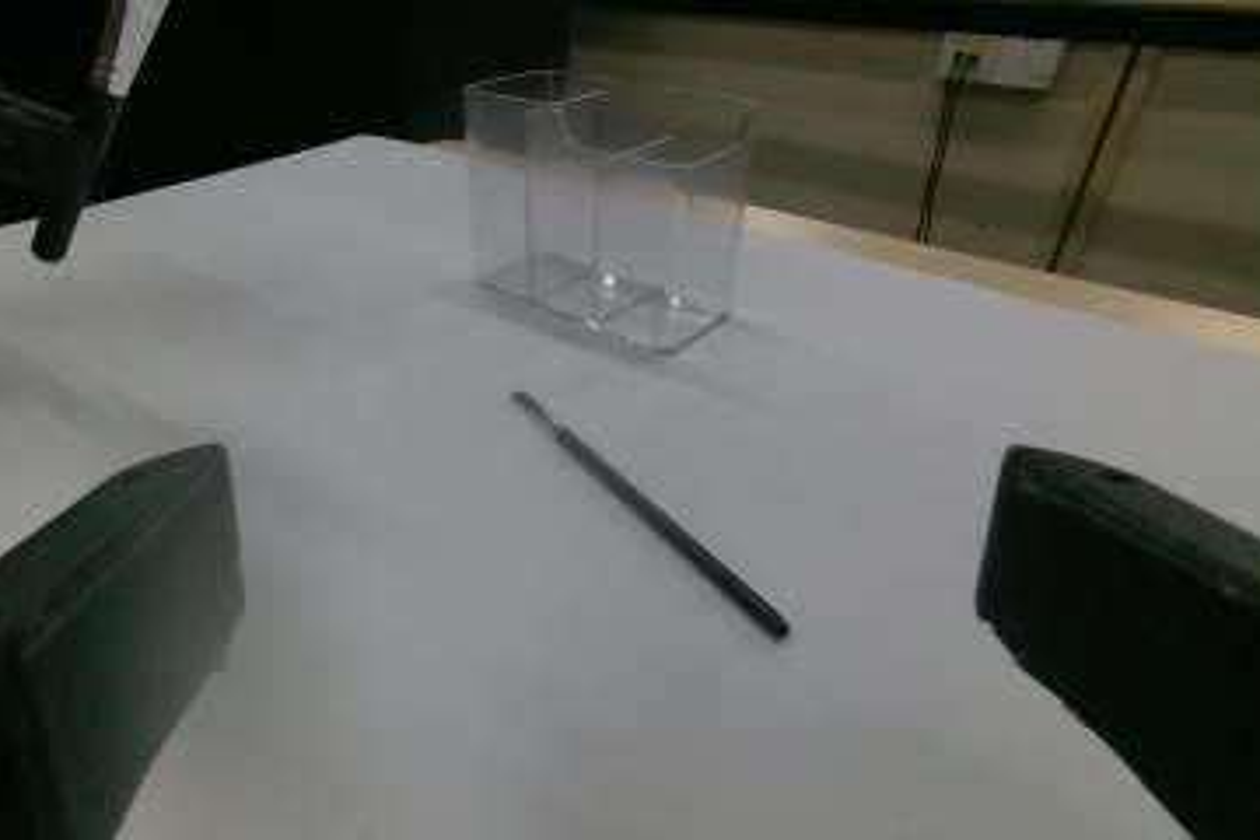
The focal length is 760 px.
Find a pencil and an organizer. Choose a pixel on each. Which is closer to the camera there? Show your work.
Pencil: at (754, 603), depth ≈ 21.7 cm
Organizer: at (607, 159), depth ≈ 31.5 cm
Compare the depths: 21.7 < 31.5
Closer: pencil
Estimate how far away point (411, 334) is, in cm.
36.6
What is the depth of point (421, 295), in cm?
40.1
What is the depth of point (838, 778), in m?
0.18
